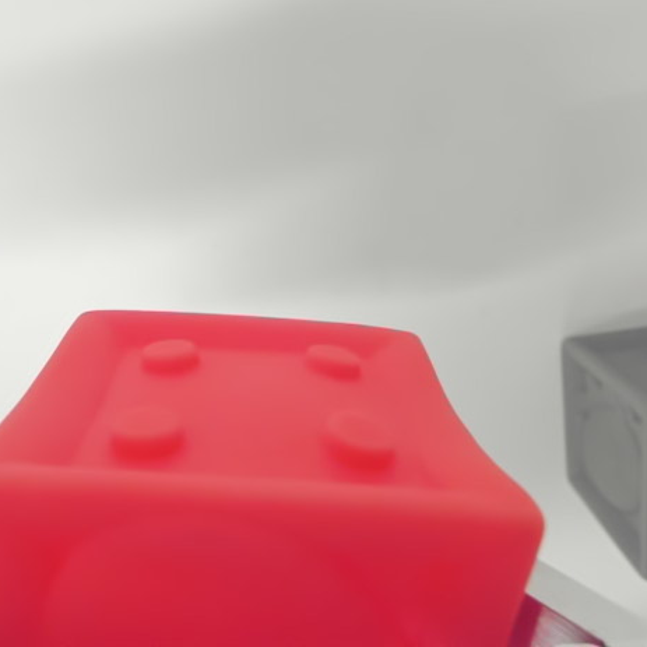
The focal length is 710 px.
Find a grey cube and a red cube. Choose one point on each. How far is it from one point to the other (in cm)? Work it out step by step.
Grey cube: pixel (625, 377), depth ≈ 20.4 cm
Red cube: pixel (200, 480), depth ≈ 6.6 cm
Gap in the image plane ≈ 11.2 cm
Depth gap = 20.4 − 6.6 = 13.8 cm
Straight-line distance = √(gap in the image plane² + depth gap²) = √(11.2² + 13.8²) = 17.8 cm
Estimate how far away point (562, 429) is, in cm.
24.3
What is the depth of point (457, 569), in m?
0.068
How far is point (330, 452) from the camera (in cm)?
7.2
